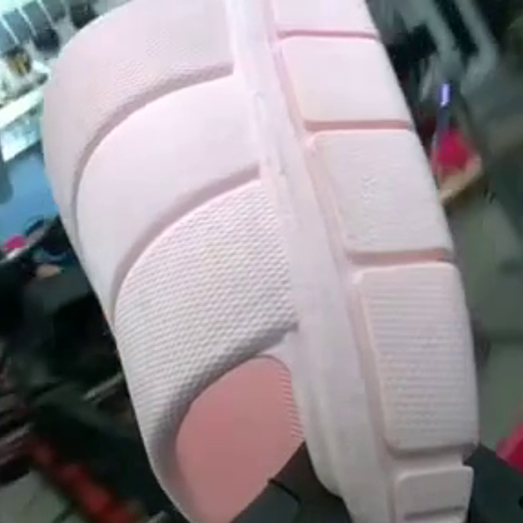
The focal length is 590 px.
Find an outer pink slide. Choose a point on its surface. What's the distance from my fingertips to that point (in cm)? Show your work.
Where the fingertips would meet: at (380, 432), depth ≈ 10.9 cm
Outer pink slide: at (245, 192), depth ≈ 8.7 cm
Ahead = object depth - fingertip depth = 8.7 - 10.9 = -2.2 cm
Right of the fingertips ≈ -2.2 cm
Down from the fingertips ≈ -3.9 cm
Distance = √(ahead² + right² + down²) = √((-2.2)² + (-2.2)² + (-3.9)²) = 5.0 cm
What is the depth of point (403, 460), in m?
0.076
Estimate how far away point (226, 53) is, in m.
0.092
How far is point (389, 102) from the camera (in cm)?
9.0
